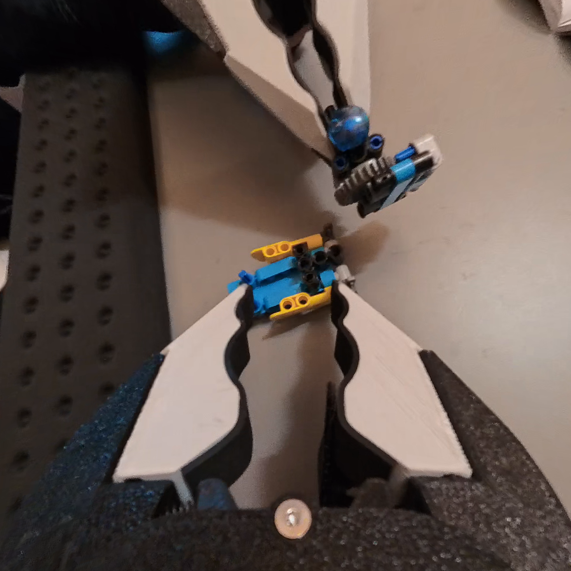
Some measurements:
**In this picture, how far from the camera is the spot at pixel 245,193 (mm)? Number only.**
213

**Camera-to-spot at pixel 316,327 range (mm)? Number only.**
166

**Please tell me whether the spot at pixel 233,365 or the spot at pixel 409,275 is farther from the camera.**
spot at pixel 409,275

